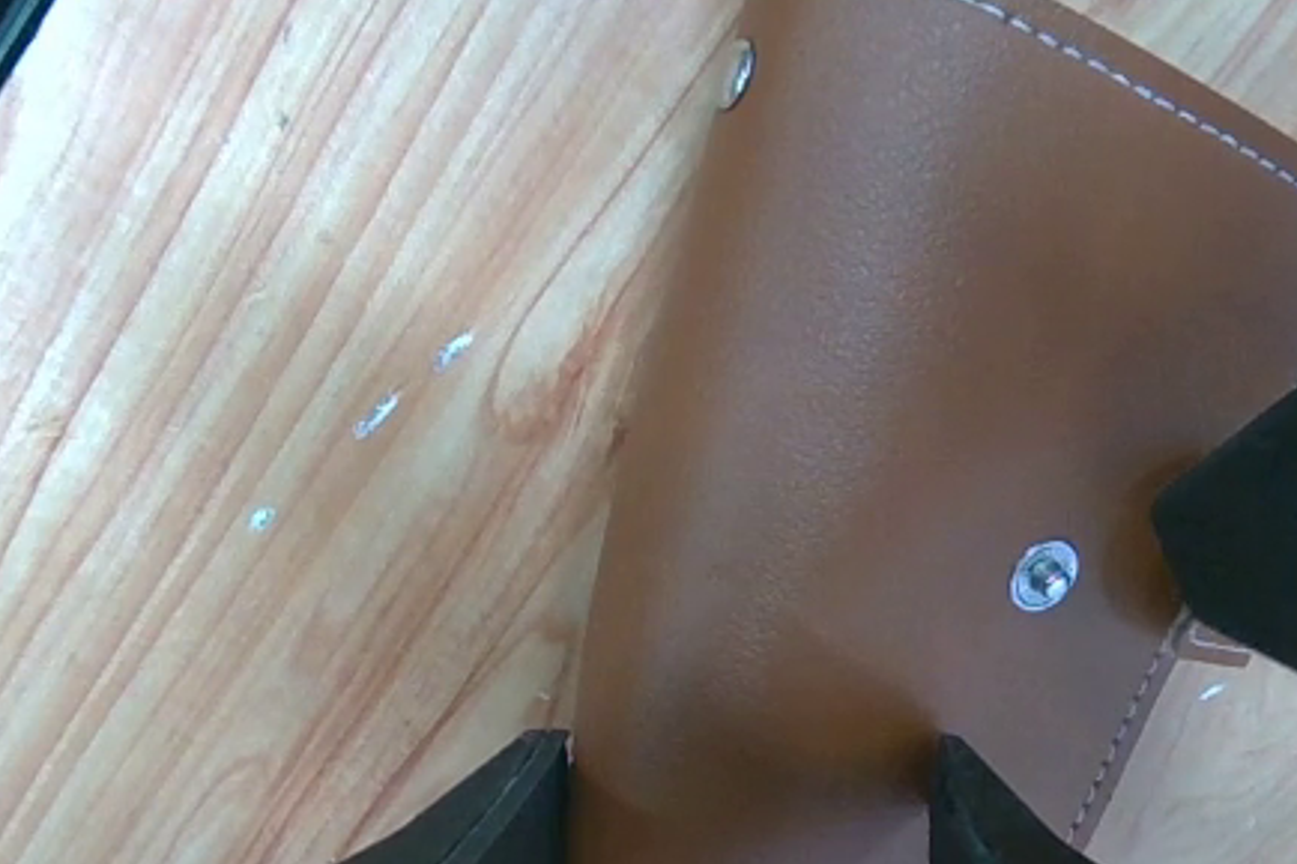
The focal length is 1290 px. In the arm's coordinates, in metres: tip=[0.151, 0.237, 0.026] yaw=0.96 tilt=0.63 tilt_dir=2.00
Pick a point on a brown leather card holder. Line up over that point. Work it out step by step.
Brown leather card holder: at (1020, 270)
Spot straight below the gripper: (741, 762)
Gap right in the image ≈ 0.027 m
Gap up in the image ≈ 0.056 m
Image right, in the arm's axes = (cos(yaw), sin(yaw)) = (cos(0.96), sin(0.96)) = (0.574, 0.819)
Image up, in the arm's axes = (-sin(yaw), cos(yaw)) = (-0.819, 0.574)
Move = gap right × image right + gap up × image up = 0.027 × (0.574, 0.819) + 0.056 × (-0.819, 0.574) = (-0.030, 0.054) m
New position = tip + move = (0.151, 0.237) + (-0.030, 0.054) = (0.121, 0.291) m
Length of the move = √((-0.030)² + 0.054²) = 0.062 m
Already lined up (within 0.02 m)? 0.062 ≥ 0.02, so no
